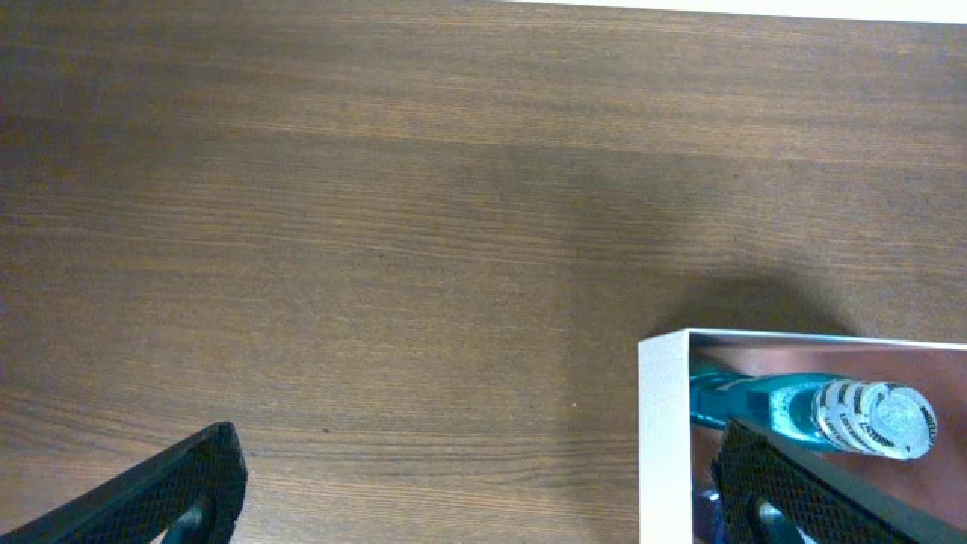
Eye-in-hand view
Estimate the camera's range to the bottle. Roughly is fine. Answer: about 218 mm
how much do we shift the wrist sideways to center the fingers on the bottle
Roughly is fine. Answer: 158 mm to the right
